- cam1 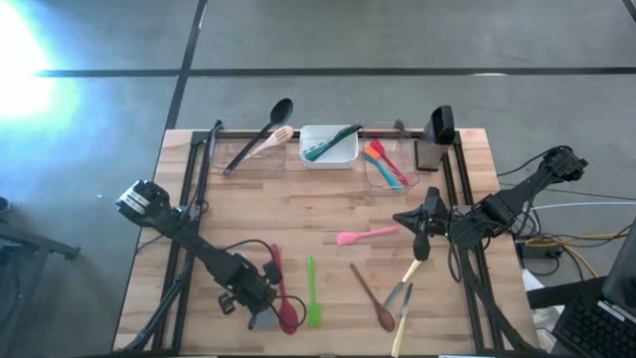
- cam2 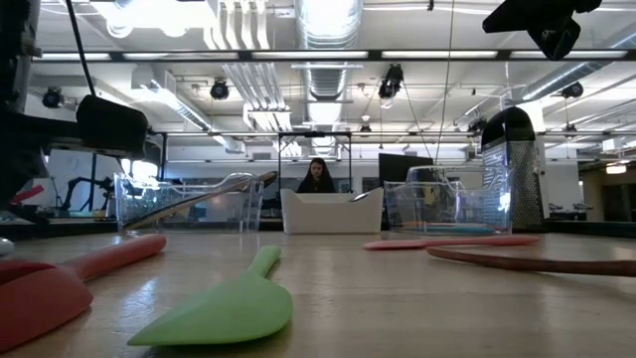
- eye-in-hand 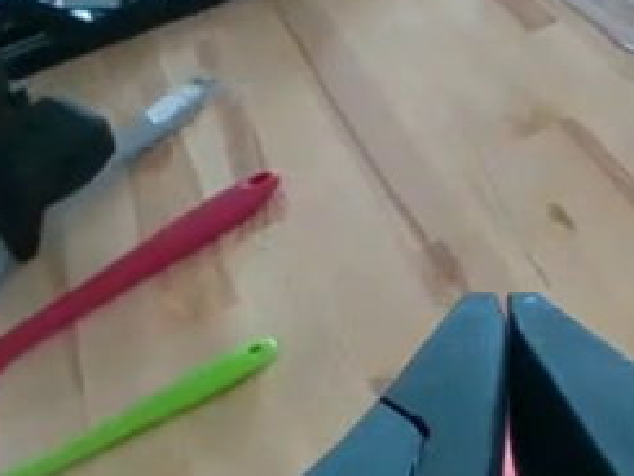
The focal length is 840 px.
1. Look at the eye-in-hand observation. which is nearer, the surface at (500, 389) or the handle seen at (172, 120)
surface at (500, 389)
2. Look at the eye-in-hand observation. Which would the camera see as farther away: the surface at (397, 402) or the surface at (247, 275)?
surface at (247, 275)
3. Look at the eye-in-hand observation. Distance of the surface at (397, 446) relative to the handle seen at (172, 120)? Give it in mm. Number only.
540
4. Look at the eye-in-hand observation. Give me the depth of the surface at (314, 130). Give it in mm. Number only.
550
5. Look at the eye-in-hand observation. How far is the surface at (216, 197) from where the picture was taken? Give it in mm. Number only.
515
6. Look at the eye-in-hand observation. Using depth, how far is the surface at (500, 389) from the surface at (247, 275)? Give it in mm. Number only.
399
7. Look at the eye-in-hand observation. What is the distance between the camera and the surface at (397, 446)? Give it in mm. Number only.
68
